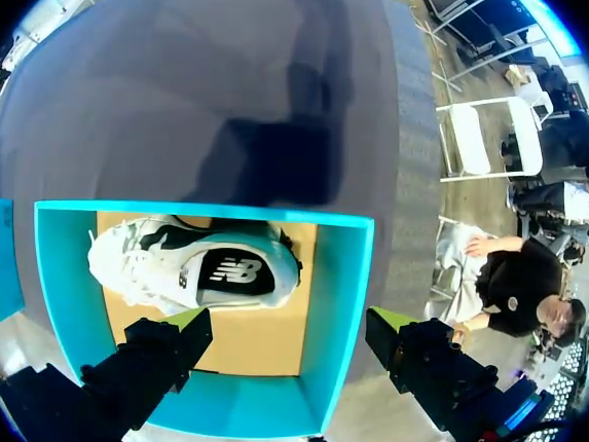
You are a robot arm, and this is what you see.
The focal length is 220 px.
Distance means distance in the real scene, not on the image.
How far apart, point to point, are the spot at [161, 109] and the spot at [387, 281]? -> 18.2 inches
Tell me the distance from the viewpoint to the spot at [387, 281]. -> 13.5 inches
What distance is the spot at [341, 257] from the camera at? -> 8.7 inches
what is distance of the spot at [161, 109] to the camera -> 10.0 inches
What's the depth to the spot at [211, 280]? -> 9.0 inches
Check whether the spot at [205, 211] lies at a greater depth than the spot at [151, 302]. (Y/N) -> N
